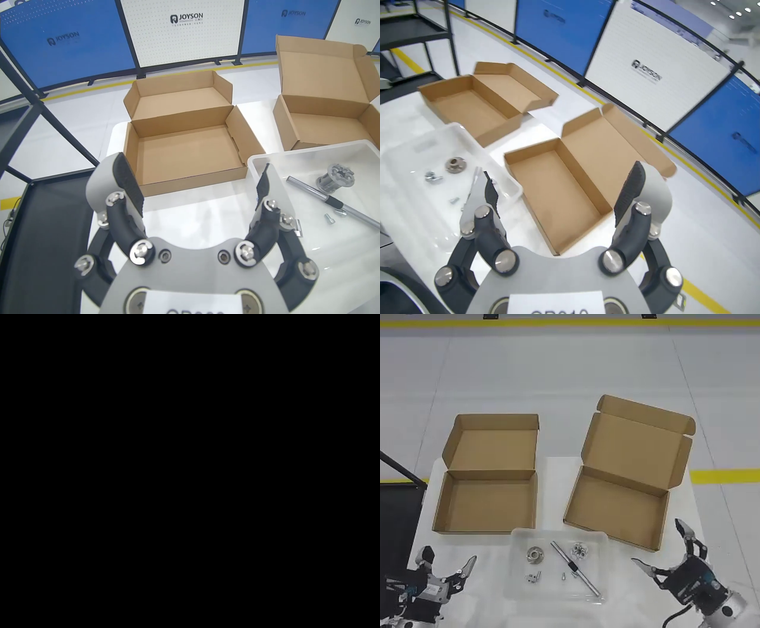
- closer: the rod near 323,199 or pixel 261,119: The rod near 323,199
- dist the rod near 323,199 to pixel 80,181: 82.0cm
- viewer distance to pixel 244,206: 31.2cm
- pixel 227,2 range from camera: 127.7cm
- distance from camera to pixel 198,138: 43.1cm
